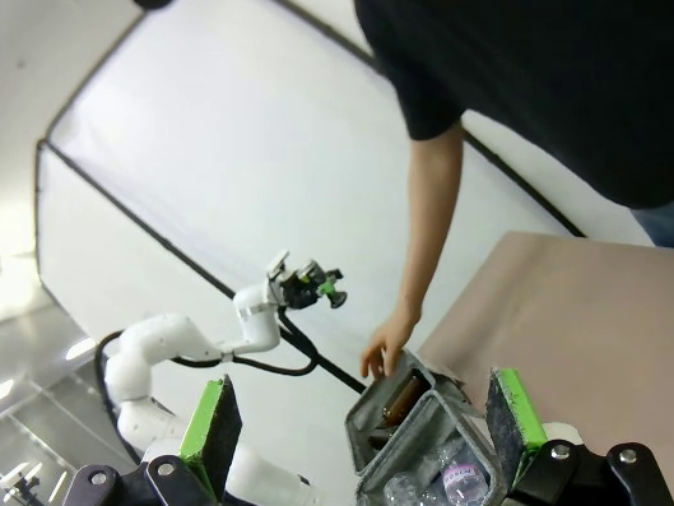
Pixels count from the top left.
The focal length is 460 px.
Say the depth of point (382,409). Reply in plain English.
Answer: The z-distance from the camera to point (382,409) is 0.98 m.
From the camera's viewpoint, is point (524,413) closer in than point (266,263)? True or false?
Answer: True.
Length of the straight line joining point (256,413) and point (266,263)? Reply in plain English.
Answer: The straight-line distance between point (256,413) and point (266,263) is 0.57 m.
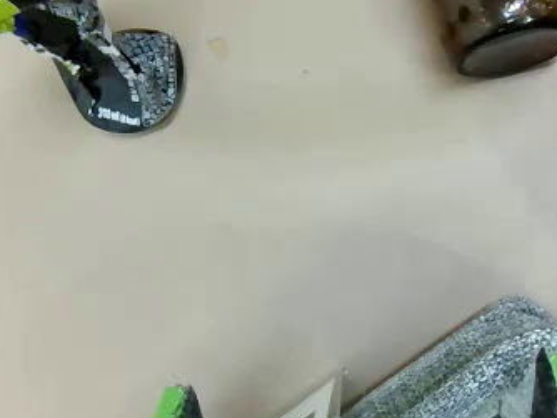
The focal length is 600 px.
Say the depth of point (202,243). Reply in plain English.
Answer: The z-distance from the camera to point (202,243) is 0.27 m.
From the camera's viewpoint, is point (30,17) closer in than point (117,140)? True or false?
Answer: True.
Length of the straight line joining point (202,243) and point (7,107)? Reply in plain English.
Answer: The straight-line distance between point (202,243) and point (7,107) is 0.14 m.
